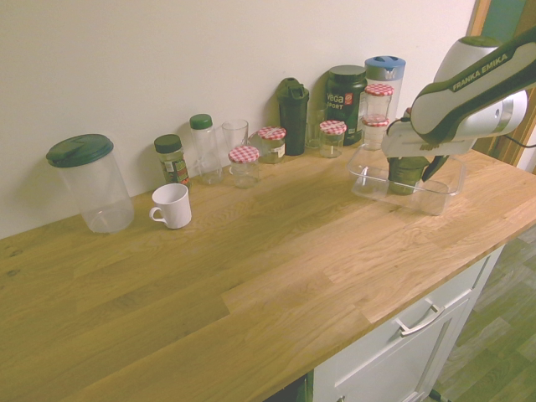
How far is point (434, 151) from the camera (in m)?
0.725
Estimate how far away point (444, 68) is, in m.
0.587
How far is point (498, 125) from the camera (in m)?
0.524
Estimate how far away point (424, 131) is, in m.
0.537
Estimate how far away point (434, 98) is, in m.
0.511
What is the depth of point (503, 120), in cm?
51.9
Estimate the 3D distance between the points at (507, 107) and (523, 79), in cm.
13.8
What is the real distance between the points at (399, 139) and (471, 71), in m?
0.246
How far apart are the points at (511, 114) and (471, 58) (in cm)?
11.3
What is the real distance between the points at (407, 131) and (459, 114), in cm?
20.0
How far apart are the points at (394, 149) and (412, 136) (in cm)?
4.3
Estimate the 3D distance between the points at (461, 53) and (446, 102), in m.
0.131
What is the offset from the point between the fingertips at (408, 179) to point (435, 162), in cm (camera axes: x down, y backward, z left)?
-3.8, 5.1, -4.1
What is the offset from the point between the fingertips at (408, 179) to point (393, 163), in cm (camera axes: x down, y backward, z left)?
-3.4, 5.0, 5.7
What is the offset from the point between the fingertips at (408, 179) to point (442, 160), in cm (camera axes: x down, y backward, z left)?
-4.0, 6.3, -5.3
